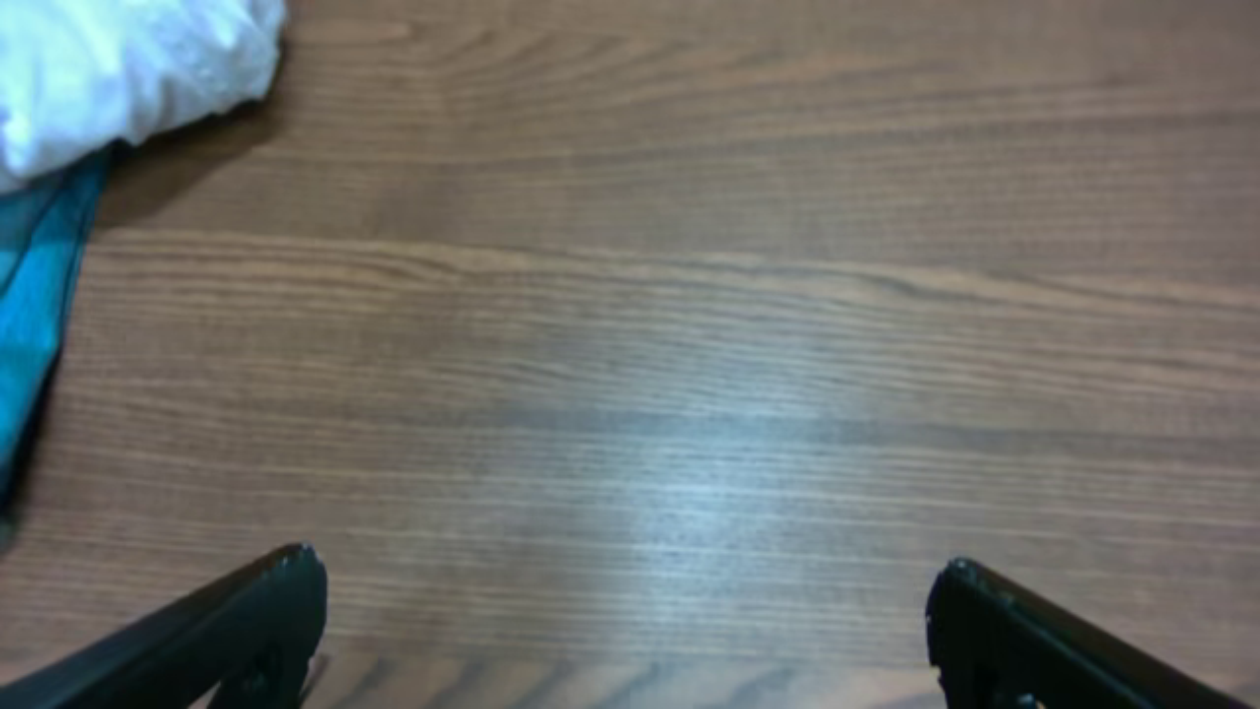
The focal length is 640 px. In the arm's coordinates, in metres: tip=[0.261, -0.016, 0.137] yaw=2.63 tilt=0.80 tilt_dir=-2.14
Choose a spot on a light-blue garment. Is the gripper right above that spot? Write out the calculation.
Light-blue garment: pixel (50, 209)
Going straight down, the gripper lands at: (604, 582)
Offset right in the picture ~ -0.222 m
Offset up in the picture ~ 0.137 m
Picture right, in the arm's axes = (cos(yaw), sin(yaw)) = (cos(2.63), sin(2.63)) = (-0.872, 0.490)
Picture up, in the arm's axes = (-sin(yaw), cos(yaw)) = (-0.490, -0.872)
Move = offset right * picture right + offset up * picture up = -0.222 * (-0.872, 0.490) + 0.137 * (-0.490, -0.872) = (0.126, -0.228) m
Target = tip + move = (0.261, -0.016) + (0.126, -0.228) = (0.387, -0.244) m
Distance to move = sqrt(0.126**2 + (-0.228)**2) = 0.260 m
Lined up (within 0.02 m)? 0.260 >= 0.02, so no
